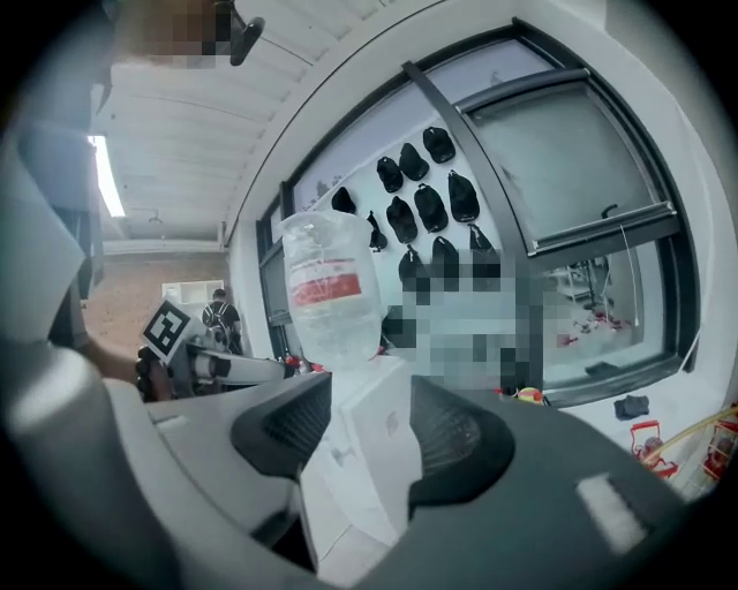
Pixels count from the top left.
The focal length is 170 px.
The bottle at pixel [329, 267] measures 252mm across.
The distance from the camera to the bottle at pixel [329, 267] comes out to 430mm.
